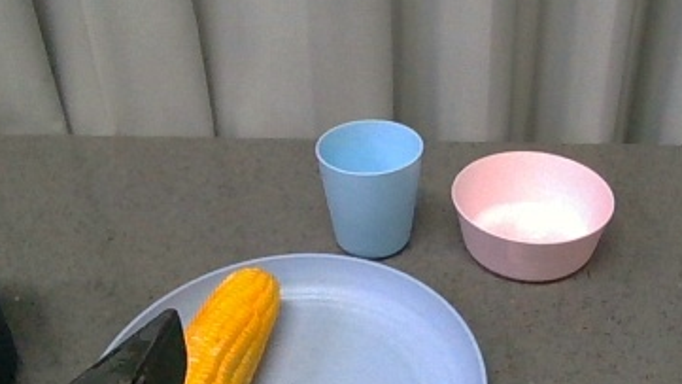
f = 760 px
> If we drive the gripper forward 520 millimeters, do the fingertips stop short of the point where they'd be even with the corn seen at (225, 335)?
no
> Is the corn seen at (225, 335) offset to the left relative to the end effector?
yes
